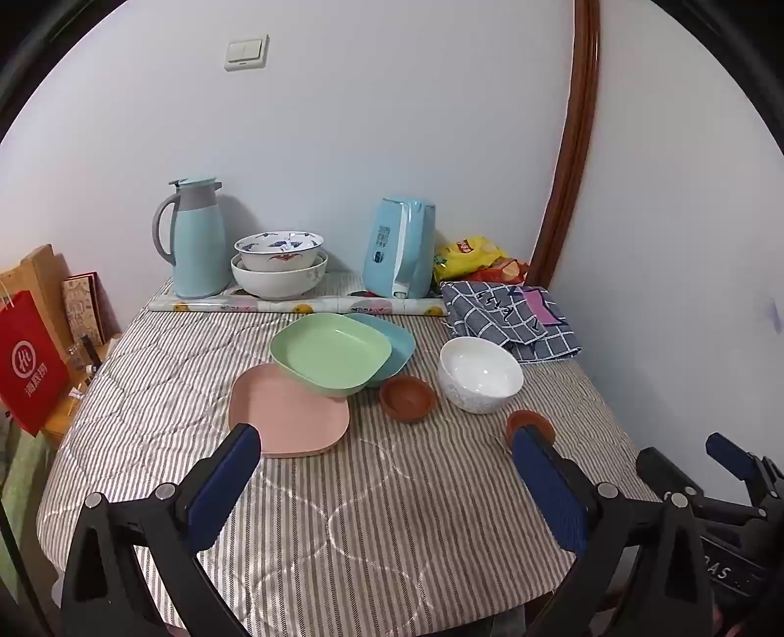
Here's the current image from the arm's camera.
Moving rightward in the image from the blue kettle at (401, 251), is the gripper heading away from or toward the teal jug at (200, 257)? away from
To set a sponge in the opposite half of the image from the teal jug, should the robot put it in the right or left half? right
